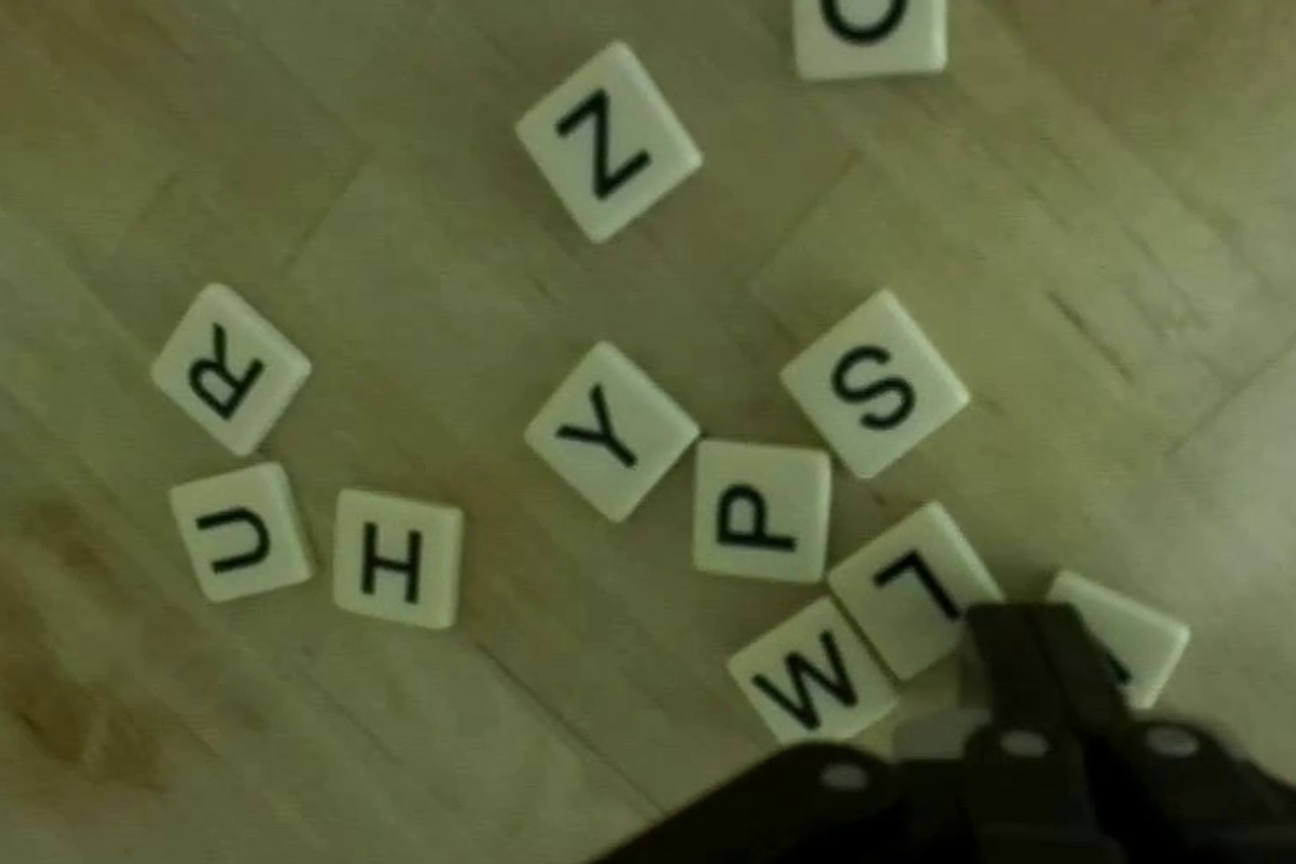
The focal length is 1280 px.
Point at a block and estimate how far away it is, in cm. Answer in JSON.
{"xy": [608, 143], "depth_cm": 16.7}
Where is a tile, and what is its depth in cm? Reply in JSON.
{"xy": [871, 384], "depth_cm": 16.8}
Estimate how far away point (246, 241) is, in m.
0.186
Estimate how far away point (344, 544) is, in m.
0.190
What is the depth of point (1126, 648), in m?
0.171
